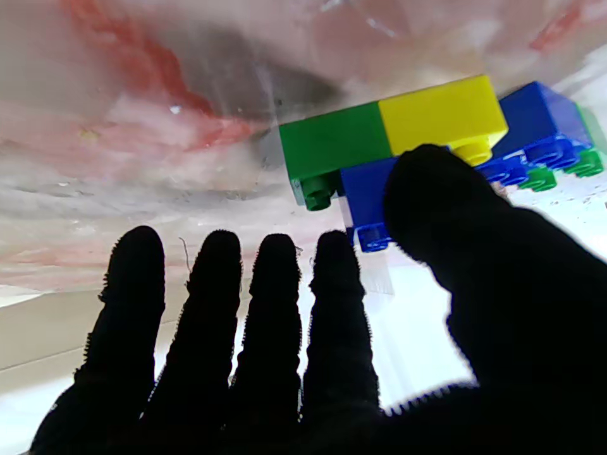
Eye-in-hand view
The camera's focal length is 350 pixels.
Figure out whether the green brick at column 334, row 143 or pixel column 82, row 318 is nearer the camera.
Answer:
green brick at column 334, row 143
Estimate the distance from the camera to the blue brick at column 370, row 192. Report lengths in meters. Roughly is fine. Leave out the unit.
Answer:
0.11
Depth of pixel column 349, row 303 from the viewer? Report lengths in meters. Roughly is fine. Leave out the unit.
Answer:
0.12
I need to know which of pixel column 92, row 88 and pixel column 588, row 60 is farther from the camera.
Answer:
pixel column 588, row 60
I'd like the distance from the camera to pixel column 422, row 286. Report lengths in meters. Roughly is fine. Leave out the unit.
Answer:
0.76
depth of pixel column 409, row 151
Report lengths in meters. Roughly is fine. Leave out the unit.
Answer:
0.09
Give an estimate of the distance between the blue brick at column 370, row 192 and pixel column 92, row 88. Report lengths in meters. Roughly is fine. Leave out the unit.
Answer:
0.08
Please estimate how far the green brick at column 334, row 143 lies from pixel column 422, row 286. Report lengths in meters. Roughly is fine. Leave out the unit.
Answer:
0.71
